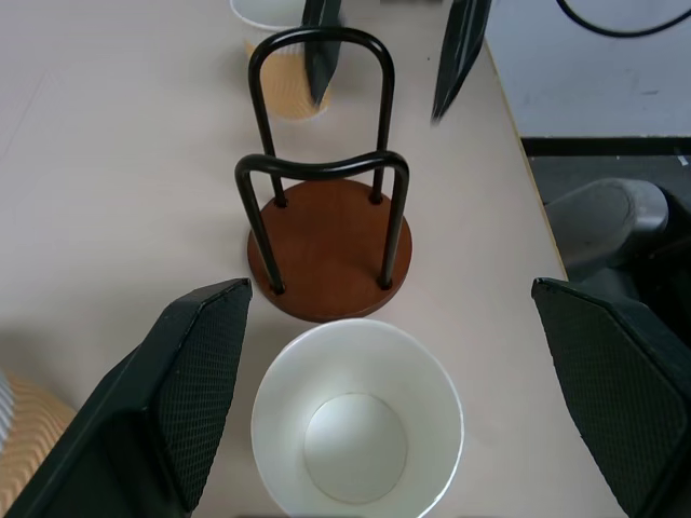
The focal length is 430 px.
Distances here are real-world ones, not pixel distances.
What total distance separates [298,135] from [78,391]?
0.224m

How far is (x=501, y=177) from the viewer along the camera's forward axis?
1.026 feet

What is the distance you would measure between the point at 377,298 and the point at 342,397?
61 mm

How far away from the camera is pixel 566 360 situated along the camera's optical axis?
0.088 m

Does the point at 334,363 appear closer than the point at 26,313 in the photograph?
Yes

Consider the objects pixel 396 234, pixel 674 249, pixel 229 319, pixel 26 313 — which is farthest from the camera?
pixel 674 249

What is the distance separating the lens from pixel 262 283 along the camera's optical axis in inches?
10.27

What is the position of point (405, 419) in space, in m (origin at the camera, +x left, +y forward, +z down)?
(-0.032, 0.224, 0.084)

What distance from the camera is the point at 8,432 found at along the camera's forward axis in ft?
0.522

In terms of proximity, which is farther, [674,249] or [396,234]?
[674,249]

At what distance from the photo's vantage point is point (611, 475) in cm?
7.2

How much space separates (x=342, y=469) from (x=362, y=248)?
0.128m

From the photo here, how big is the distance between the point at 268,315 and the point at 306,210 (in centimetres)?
7.5

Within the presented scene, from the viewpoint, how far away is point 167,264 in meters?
0.274

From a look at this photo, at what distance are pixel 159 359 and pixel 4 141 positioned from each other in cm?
37.1

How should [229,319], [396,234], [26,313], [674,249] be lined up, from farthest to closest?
[674,249] → [26,313] → [396,234] → [229,319]

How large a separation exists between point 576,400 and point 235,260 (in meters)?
0.226

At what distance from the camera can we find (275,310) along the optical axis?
0.851ft

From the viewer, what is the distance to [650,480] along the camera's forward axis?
0.063m

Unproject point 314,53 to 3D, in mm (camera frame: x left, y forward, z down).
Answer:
(15, 210, -103)

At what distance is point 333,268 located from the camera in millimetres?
266

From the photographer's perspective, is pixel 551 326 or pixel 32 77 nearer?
pixel 551 326

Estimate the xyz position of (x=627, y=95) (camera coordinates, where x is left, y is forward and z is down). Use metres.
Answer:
(-0.628, 0.935, -0.369)
